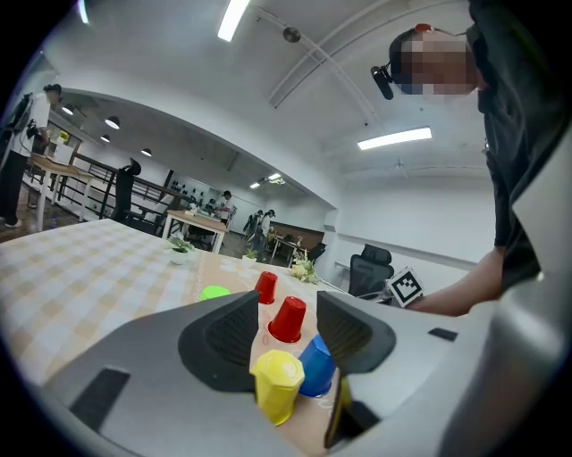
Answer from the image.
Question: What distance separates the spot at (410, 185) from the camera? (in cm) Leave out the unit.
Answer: 239

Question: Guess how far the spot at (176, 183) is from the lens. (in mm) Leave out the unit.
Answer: 5497

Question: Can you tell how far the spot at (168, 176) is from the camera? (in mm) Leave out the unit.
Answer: 5244

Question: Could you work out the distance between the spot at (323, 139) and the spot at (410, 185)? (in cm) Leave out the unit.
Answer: 233

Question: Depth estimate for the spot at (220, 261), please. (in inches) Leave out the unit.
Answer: 21

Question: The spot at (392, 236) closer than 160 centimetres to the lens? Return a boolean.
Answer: False

